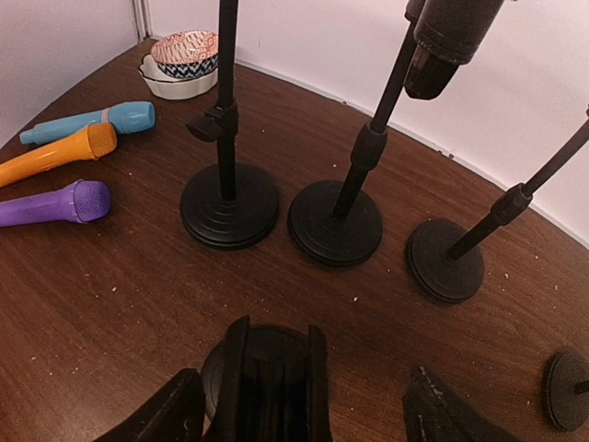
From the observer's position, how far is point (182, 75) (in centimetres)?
40.7

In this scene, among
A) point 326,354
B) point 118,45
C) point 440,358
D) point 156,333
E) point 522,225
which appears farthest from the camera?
point 118,45

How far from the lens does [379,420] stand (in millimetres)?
249

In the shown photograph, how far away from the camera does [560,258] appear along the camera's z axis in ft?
1.27

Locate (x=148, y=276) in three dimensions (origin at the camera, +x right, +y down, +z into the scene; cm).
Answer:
(-15.5, 6.0, 29.3)

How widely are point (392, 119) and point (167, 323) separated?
0.46 m

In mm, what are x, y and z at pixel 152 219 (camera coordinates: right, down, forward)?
(-166, 1, 328)

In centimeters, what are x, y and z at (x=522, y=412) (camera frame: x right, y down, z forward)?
(26.7, 23.1, 25.7)

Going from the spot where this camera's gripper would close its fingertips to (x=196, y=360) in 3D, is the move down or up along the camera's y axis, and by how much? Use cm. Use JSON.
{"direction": "down", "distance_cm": 7.6}

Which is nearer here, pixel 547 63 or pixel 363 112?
pixel 547 63

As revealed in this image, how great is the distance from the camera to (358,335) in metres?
0.29

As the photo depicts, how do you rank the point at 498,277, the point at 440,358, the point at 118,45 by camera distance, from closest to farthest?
the point at 440,358 < the point at 498,277 < the point at 118,45

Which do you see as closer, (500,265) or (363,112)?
(500,265)

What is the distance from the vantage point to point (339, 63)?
0.47 metres

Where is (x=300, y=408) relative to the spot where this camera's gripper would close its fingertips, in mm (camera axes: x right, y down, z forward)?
(-1, 6, -5)

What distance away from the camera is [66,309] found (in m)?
0.26

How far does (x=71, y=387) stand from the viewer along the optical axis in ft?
0.71

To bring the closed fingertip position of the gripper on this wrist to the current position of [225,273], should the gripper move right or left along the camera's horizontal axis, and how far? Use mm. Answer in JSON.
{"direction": "left", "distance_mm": 76}

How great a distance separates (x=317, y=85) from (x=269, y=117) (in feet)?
0.46

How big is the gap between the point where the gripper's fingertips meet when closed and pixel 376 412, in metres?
0.22

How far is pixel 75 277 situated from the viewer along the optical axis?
0.28 meters

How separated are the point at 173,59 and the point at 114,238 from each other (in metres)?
0.32

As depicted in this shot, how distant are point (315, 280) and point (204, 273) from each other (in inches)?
4.47

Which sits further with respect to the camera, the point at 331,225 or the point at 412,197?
the point at 412,197

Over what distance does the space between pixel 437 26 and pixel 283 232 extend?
0.27m

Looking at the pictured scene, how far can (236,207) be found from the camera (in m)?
0.33

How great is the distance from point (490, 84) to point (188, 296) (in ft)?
1.58
